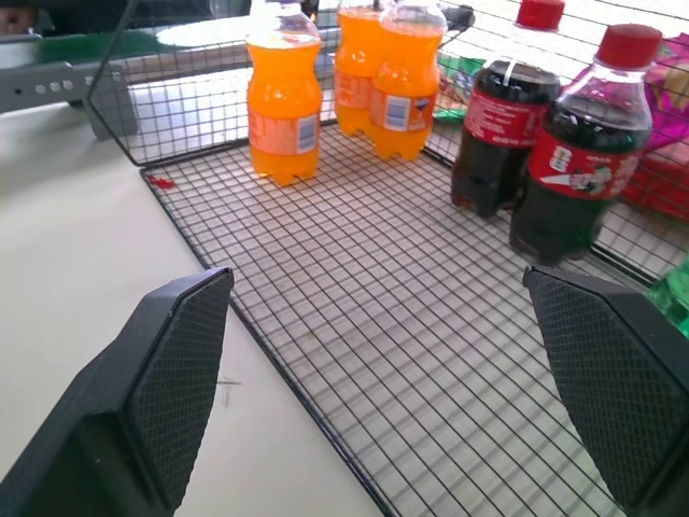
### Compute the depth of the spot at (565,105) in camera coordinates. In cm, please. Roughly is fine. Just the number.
26

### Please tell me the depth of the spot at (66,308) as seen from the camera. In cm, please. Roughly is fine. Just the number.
26

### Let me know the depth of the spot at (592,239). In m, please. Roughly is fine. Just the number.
0.31

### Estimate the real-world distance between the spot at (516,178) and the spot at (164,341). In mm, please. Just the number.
320

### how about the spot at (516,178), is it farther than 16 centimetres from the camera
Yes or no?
yes

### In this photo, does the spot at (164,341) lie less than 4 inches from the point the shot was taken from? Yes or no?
yes

